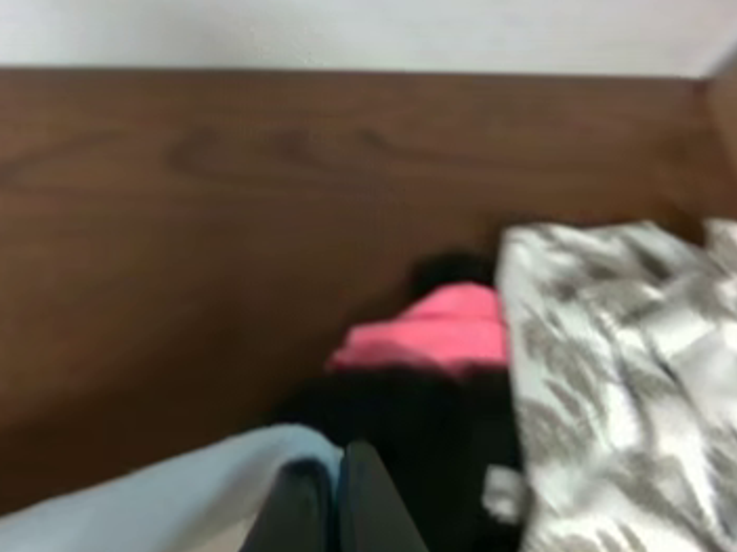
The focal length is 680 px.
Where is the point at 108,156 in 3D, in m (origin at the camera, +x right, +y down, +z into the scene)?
(-0.207, -0.095, 0.527)

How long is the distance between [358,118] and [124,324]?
272 mm

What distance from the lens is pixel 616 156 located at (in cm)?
66.8

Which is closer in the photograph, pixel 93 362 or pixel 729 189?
pixel 93 362

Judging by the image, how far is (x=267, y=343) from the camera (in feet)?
1.640

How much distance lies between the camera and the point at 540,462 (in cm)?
43.0

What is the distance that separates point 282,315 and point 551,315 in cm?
19.3

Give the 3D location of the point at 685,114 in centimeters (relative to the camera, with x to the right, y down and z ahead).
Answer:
(32.9, -16.9, 71.9)

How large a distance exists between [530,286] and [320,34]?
0.280 metres

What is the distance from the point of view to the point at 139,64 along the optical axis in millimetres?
565

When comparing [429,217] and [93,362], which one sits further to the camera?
[429,217]

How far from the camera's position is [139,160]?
53.3 cm

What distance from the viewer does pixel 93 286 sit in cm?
48.2

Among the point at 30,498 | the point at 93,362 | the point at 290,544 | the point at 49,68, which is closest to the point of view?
the point at 290,544

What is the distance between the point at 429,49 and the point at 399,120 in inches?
2.89

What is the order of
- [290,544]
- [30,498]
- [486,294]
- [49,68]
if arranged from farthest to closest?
[49,68] → [486,294] → [30,498] → [290,544]

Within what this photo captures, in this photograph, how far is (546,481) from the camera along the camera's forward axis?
425 millimetres

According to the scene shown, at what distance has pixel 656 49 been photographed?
0.688 metres

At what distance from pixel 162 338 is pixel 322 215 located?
0.163 meters

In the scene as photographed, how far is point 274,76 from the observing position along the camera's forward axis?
0.601 m

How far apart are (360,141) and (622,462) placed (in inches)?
12.92

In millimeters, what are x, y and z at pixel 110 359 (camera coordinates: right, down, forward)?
(-179, 58, 465)

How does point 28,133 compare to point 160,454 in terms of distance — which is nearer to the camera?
point 160,454
